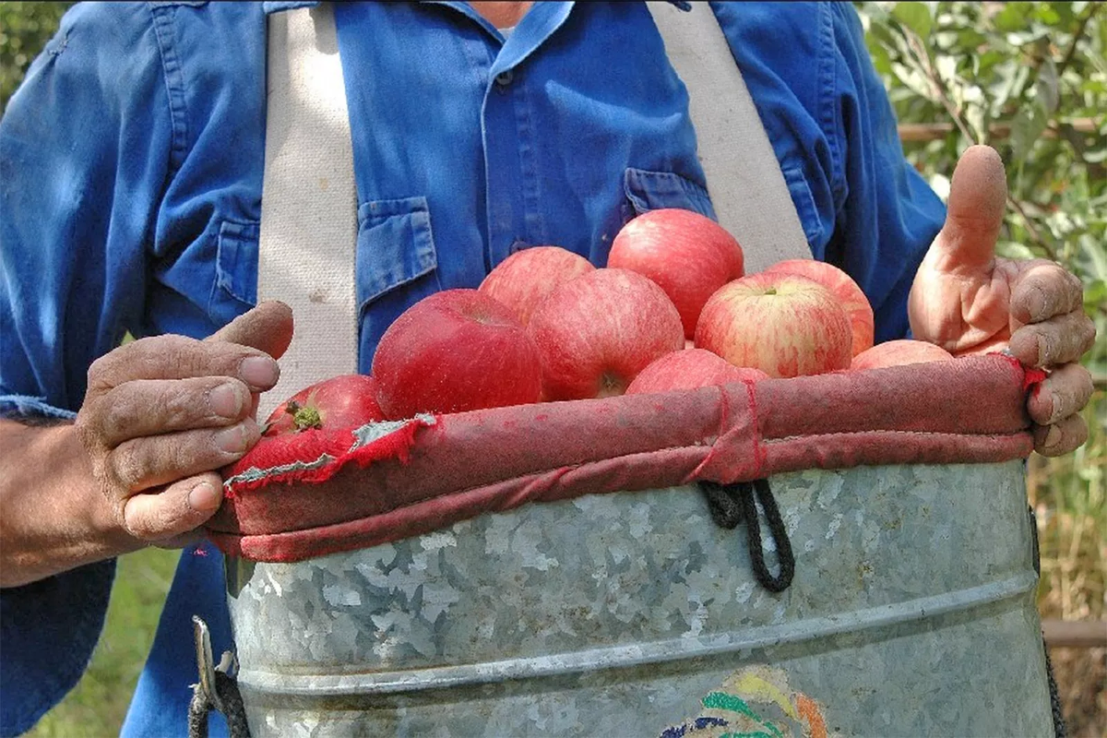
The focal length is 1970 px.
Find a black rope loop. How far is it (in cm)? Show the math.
Location: (746, 510)
Edges: (712, 482), (791, 584)
Size in pixels = √((791 - 712)² + (584 - 482)²) = 129 px
Real size ≈ 5.6 cm
Depth = focal length × real size / size in pixels = 1970 × 5.6 / 129 = 85.5 cm
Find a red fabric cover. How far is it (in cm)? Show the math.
Location: (626, 454)
Edges: (208, 527), (1039, 381)
Size in pixels = √((1039 - 208)² + (527 - 381)²) = 844 px
Real size ≈ 35.9 cm
Depth = focal length × real size / size in pixels = 1970 × 35.9 / 844 = 83.8 cm
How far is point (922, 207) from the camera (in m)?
1.35
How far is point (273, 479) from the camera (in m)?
0.83
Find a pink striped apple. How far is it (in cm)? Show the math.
Location: (776, 326)
Edges: (699, 315), (852, 337)
Size in pixels = √((852 - 699)² + (337 - 315)²) = 155 px
Real size ≈ 7.7 cm
Depth = focal length × real size / size in pixels = 1970 × 7.7 / 155 = 97.9 cm
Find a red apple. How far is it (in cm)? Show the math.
Location: (455, 356)
Edges: (373, 367), (537, 350)
Size in pixels = √((537 - 373)² + (367 - 350)²) = 165 px
Real size ≈ 7.8 cm
Depth = focal length × real size / size in pixels = 1970 × 7.8 / 165 = 93.1 cm
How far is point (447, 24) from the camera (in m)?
1.18
